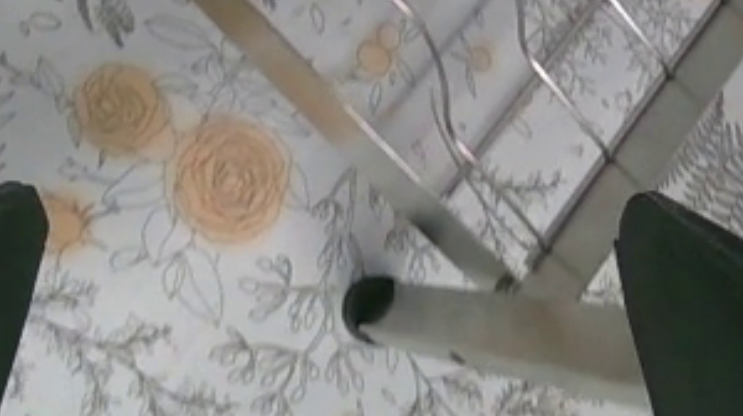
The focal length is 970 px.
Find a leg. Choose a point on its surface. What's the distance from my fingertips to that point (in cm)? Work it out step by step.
Where the fingertips would meet: at (318, 215), depth ≈ 14.9 cm
Leg: at (565, 342), depth ≈ 21.6 cm
Ahead = object depth − fingertip depth = 21.6 − 14.9 = 6.7 cm
Right of the fingertips ≈ 5.4 cm
Down from the fingertips ≈ 3.7 cm
Straight-line distance = √(ahead² + right² + down²) = √(6.7² + 5.4² + 3.7²) = 9.4 cm
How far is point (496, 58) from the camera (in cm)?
34.8
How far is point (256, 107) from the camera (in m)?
0.310
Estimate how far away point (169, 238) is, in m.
0.294
